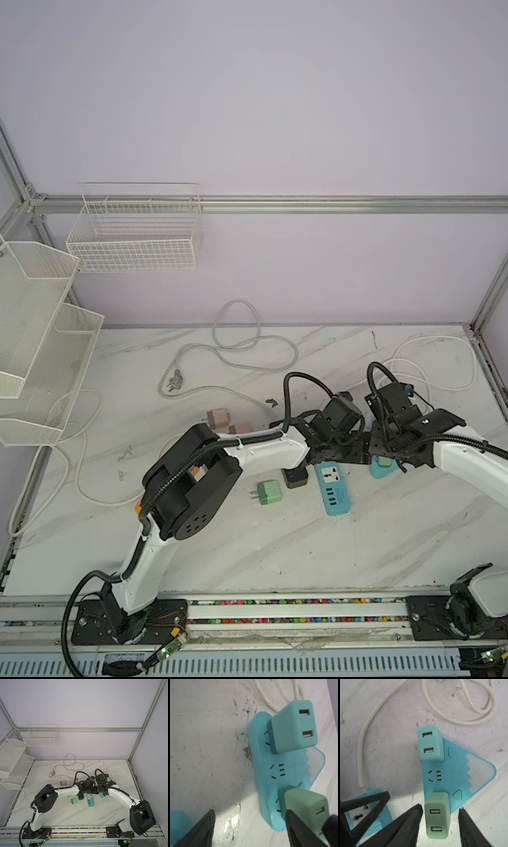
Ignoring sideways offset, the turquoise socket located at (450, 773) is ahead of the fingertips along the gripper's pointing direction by 6.4 cm.
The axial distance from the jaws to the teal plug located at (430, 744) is 4.7 cm.
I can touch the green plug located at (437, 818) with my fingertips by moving 0.0 cm right, 1.7 cm down and 0.7 cm forward.
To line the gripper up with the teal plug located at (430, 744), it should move 0.8 cm left and 5.2 cm up.
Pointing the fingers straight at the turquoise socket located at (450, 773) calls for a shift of 2.2 cm right and 0.2 cm up.
